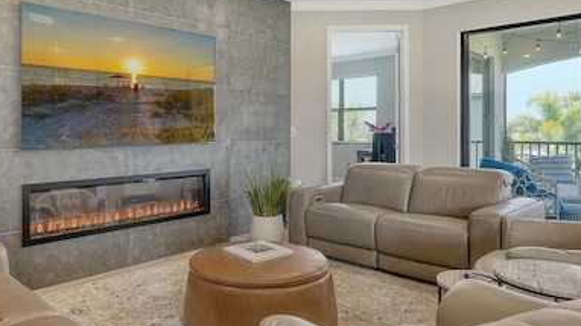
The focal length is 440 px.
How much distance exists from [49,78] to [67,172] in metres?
0.72

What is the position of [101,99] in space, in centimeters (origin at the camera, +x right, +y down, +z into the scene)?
(-151, -50, 332)

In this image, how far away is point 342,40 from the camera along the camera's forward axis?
7513 millimetres

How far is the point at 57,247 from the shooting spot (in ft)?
10.3

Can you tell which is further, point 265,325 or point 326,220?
point 326,220

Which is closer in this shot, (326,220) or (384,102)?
(326,220)

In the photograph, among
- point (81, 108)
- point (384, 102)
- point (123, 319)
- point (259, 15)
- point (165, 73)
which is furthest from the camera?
point (384, 102)

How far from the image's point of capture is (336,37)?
718cm

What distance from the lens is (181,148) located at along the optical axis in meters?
4.02

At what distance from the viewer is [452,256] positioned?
3430 millimetres

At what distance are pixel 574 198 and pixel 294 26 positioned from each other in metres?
3.55

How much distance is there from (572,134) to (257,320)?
4345 mm

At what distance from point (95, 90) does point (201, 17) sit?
4.47 feet

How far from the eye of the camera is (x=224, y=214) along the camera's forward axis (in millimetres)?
4469

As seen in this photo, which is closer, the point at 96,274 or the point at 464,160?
the point at 96,274

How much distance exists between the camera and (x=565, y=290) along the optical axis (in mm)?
1840

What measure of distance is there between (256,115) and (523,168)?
3038 millimetres

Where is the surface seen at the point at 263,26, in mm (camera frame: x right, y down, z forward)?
(-320, -1590, 5050)

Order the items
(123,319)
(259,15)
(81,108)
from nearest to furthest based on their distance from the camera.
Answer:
(123,319) < (81,108) < (259,15)

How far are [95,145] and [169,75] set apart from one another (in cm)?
96

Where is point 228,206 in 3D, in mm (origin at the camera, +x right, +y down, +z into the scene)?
(-649, 440, 4544)

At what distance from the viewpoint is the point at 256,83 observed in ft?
16.3

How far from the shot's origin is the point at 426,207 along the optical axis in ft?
13.2
